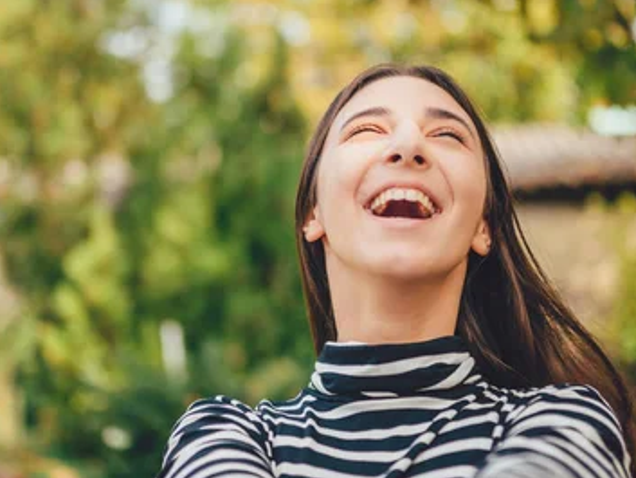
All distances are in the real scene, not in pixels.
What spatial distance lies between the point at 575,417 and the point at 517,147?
12.8 m

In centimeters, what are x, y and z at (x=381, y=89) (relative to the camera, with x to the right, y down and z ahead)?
(10, -25, 161)

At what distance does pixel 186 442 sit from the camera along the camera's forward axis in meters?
1.43

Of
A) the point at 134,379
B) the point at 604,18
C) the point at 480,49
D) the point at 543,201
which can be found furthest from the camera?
the point at 480,49

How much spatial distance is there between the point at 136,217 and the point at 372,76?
568 centimetres

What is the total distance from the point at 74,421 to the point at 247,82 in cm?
290

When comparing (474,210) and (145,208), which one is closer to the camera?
(474,210)

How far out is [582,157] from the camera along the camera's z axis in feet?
41.5

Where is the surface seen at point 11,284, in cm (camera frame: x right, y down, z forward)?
(-257, 38, 829)

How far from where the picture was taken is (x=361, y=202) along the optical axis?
1486 millimetres

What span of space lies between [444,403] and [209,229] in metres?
5.40

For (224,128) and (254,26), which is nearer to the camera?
(224,128)

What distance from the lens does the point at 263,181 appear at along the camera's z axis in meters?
6.62

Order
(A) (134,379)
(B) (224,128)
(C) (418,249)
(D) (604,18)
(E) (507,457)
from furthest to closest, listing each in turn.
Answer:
(B) (224,128)
(A) (134,379)
(D) (604,18)
(C) (418,249)
(E) (507,457)

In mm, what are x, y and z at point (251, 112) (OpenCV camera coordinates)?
(-468, -886, 6867)

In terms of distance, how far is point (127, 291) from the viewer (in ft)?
23.6

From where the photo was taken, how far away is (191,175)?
22.7 feet

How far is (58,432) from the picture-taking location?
18.9 feet

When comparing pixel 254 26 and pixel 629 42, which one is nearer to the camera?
pixel 629 42

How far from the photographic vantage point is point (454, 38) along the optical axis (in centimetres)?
1686

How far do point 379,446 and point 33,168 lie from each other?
285 inches

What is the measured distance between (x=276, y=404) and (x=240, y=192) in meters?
5.21

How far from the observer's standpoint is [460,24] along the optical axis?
20.4 metres
